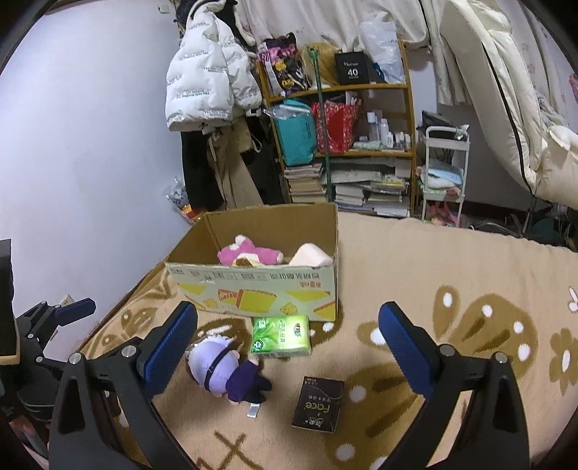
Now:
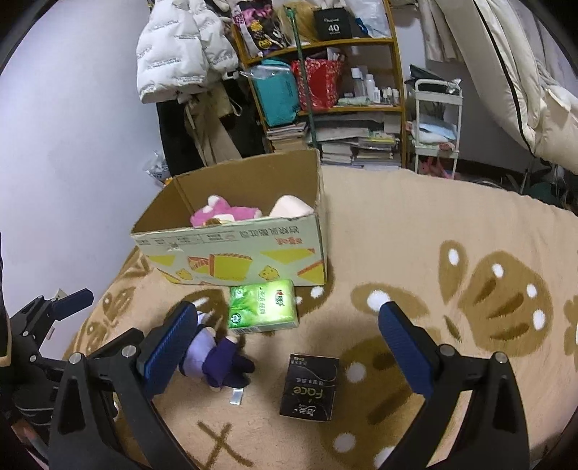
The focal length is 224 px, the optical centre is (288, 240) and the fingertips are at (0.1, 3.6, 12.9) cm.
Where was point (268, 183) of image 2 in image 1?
[292, 230]
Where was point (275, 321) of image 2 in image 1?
[292, 348]
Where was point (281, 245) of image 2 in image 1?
[303, 287]
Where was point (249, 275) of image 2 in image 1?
[271, 309]
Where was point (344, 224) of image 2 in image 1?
[354, 269]
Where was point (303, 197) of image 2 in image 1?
[323, 247]
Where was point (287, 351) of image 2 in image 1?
[301, 374]
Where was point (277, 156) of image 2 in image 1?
[301, 207]
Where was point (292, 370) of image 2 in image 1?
[305, 389]
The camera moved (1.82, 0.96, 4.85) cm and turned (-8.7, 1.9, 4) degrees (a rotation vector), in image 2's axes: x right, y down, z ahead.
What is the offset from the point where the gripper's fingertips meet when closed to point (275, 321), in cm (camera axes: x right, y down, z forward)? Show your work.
Same point in image 1: (292, 348)
Lens distortion: too large to triangulate
Depth by eye ≈ 22.0 cm
Right of the camera ≈ -1.3 cm
Down from the camera ≈ 8.4 cm
From the fingertips = (right, down, depth) - fingertips = (-1.3, 8.4, 22.0) - (0.1, 3.6, 12.9) = (-1.4, 4.8, 9.1) cm
Is that point where the fingertips would close? no
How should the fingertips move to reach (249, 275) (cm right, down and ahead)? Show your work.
Same point in image 1: (271, 309)
Lens distortion: small
With the camera's turn undone = (271, 309) rotated by (8.7, -1.9, -4) degrees = (268, 275)
Parallax in x = 268 - 249 = 19 px
Pixels from centre = 268 - 288 = -20 px
Depth = (focal length × move right - pixels from centre × move ahead) / parallax = (224 × 1.82 - (-20) × 4.85) / 19 = (407.68 - (-97)) / 19 = 504.68 / 19 = 26.6 cm
Right of the camera ≈ -4.7 cm
Down from the camera ≈ 4.3 cm
From the fingertips = (right, down, depth) - fingertips = (-4.7, 4.3, 26.6) - (0.1, 3.6, 12.9) = (-4.8, 0.7, 13.7) cm
Is that point where the fingertips would close? no
